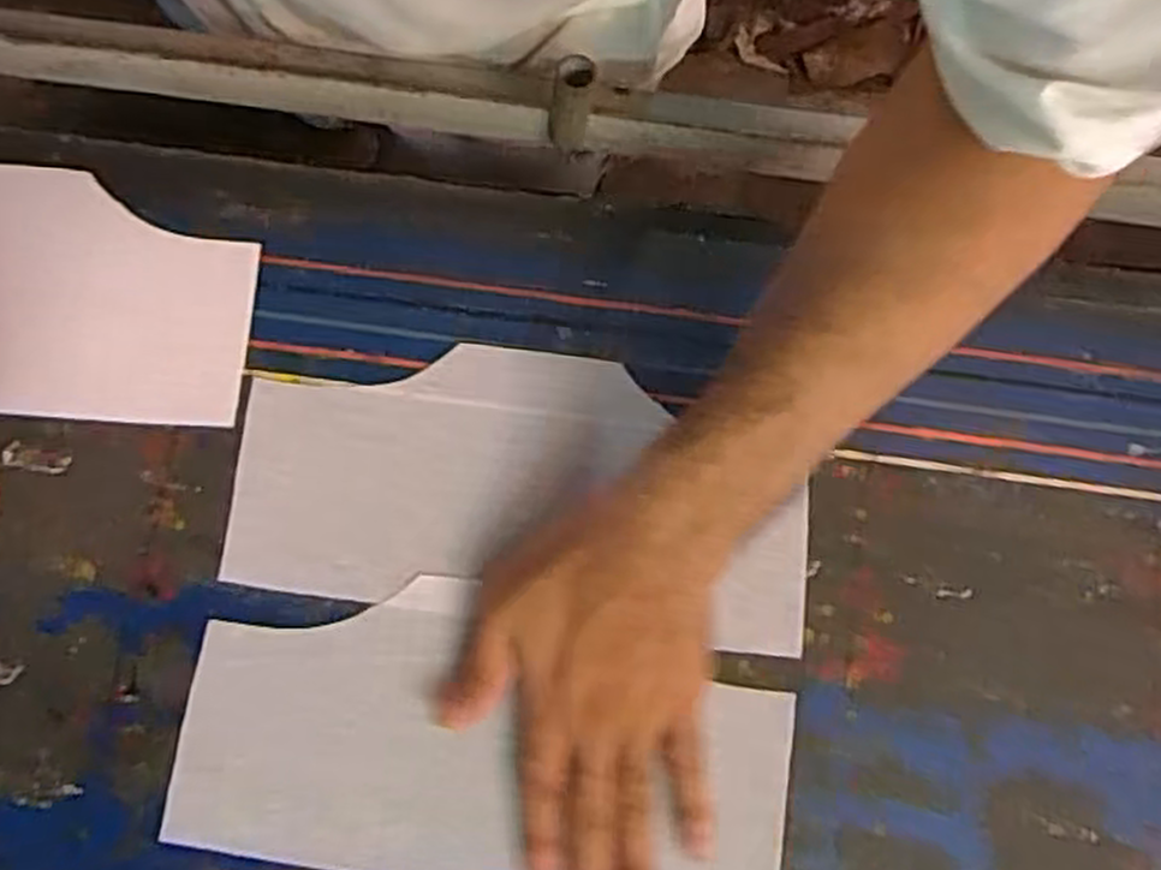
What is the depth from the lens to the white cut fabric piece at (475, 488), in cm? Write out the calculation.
Edge pixels: (238, 448), (807, 524)
True span parallel to the image plane ≈ 28.9 cm
Span in the image = √((807 - 238)² + (524 - 448)²) = 574 px
Focal length ≈ 950 px
Distance = focal length × true span / span in the image = 950 × 28.9 / 574 = 47.8 cm
